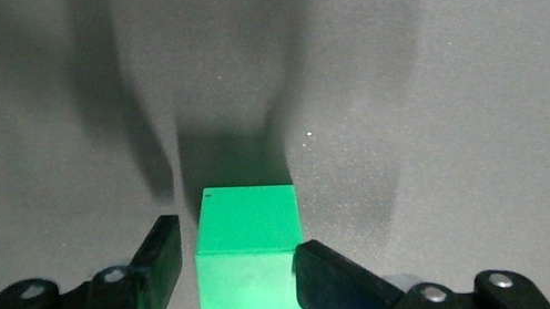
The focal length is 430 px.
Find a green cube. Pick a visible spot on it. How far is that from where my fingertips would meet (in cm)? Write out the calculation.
Where the fingertips would meet: pixel (243, 256), depth ~ 16.4 cm
Green cube: pixel (248, 227), depth ~ 14.0 cm
Ahead = object depth - fingertip depth = 14.0 - 16.4 = -2.4 cm
Right of the fingertips ~ 0.3 cm
Down from the fingertips ~ -1.9 cm
Straight-line distance = sqrt(ahead**2 + right**2 + down**2) = sqrt((-2.4)**2 + 0.3**2 + (-1.9)**2) = 3.1 cm
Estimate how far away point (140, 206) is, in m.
0.17
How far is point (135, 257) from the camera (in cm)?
13.0
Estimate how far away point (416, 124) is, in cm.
15.5
